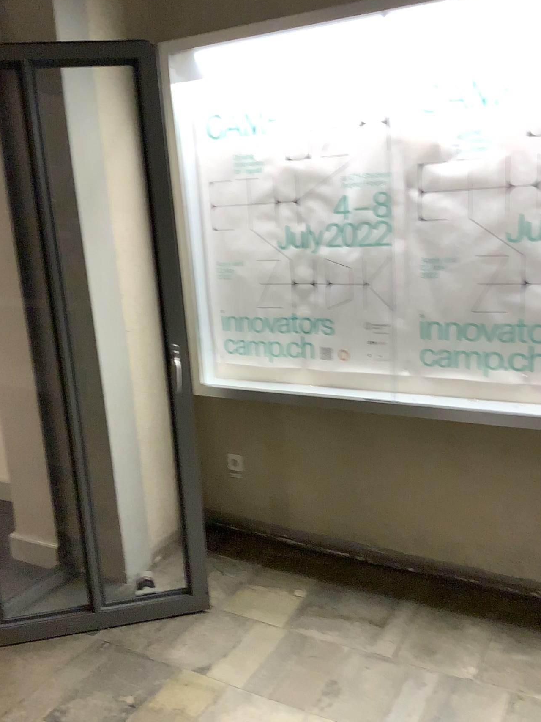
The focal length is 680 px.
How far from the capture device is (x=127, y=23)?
2.75 metres

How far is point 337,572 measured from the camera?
2.92 meters

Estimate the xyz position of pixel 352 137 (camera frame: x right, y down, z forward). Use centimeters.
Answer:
(31, -86, 256)

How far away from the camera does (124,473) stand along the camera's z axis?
288 cm

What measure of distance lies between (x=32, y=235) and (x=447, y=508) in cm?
191

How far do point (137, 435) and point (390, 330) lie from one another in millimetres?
1155

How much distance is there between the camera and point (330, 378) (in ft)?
9.37

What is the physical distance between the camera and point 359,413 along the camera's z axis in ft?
9.32

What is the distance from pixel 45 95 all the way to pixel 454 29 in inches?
54.7

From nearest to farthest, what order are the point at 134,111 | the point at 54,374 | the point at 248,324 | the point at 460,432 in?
the point at 134,111 < the point at 54,374 < the point at 460,432 < the point at 248,324

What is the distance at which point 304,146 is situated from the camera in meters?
2.67

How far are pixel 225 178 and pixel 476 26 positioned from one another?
1.16 m

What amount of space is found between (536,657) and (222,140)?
230 centimetres

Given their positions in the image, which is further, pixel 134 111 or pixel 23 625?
pixel 23 625

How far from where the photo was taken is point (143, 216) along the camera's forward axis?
237cm

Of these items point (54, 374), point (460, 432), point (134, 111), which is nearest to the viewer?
point (134, 111)

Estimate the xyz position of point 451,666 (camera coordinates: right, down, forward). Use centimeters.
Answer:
(61, 103, 229)

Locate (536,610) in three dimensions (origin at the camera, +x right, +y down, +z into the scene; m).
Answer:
(1.00, 0.93, 2.54)

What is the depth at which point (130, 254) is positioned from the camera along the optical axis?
8.09 ft

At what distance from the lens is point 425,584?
2.77 m

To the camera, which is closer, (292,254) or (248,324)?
(292,254)

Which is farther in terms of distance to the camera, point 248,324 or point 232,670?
point 248,324

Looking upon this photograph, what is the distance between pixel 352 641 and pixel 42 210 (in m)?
1.87
